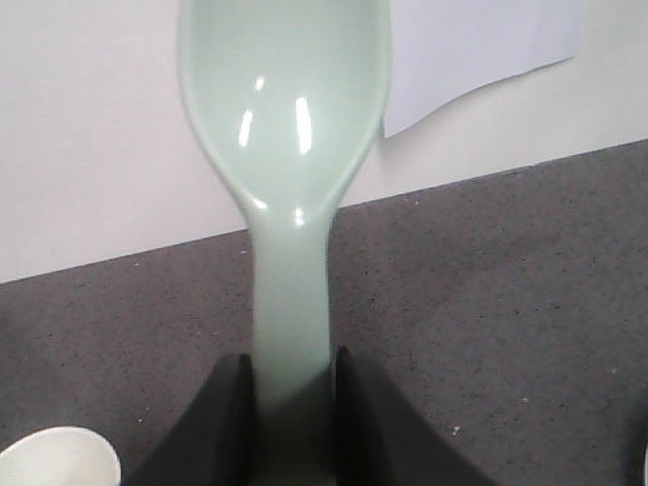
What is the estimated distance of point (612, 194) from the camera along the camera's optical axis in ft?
2.119

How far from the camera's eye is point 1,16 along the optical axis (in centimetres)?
52.3

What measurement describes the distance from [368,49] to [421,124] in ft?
1.751

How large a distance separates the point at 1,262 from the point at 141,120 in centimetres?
22.9

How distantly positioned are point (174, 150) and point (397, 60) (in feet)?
0.745

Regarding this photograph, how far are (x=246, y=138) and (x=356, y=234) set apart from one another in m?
0.536

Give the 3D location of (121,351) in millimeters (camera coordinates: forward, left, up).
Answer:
(582, 181, -97)

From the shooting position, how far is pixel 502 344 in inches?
21.04

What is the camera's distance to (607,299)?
1.822 feet

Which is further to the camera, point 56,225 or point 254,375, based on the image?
point 56,225

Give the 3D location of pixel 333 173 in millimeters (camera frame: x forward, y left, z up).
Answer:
(122, -2, 13)

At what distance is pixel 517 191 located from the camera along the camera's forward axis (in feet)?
2.204

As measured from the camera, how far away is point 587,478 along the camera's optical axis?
445mm

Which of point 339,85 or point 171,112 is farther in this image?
point 171,112

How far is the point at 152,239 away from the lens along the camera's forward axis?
68.9cm

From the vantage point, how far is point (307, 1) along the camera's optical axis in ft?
0.423

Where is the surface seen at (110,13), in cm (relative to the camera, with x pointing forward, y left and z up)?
(53.7, 17.8, 19.2)

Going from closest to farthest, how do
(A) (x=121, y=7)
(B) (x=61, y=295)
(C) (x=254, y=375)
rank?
1. (C) (x=254, y=375)
2. (A) (x=121, y=7)
3. (B) (x=61, y=295)

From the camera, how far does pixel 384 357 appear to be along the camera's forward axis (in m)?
0.536

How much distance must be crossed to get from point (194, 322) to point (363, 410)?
0.521 m

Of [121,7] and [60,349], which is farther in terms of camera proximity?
[60,349]

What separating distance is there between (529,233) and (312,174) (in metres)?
0.540

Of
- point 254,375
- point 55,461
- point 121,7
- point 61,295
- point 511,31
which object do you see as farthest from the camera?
point 61,295
